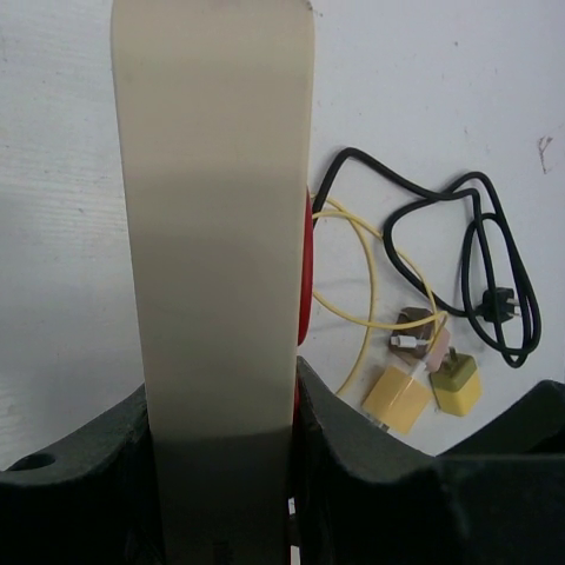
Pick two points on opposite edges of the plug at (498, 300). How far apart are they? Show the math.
Real size ≈ 3.5 cm
Edge pixels: (498, 287), (498, 320)
Apparent size = 320 - 287 = 33 px
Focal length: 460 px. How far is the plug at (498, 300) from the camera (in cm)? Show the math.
Depth = focal length · real size / apparent size = 460 · 3.5 / 33 = 48.8 cm
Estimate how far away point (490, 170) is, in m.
0.48
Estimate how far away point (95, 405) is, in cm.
24.3
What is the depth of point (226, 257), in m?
0.07
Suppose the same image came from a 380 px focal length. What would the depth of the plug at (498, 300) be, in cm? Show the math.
Depth = focal length · real size / apparent size = 380 · 3.5 / 33 = 40.3 cm
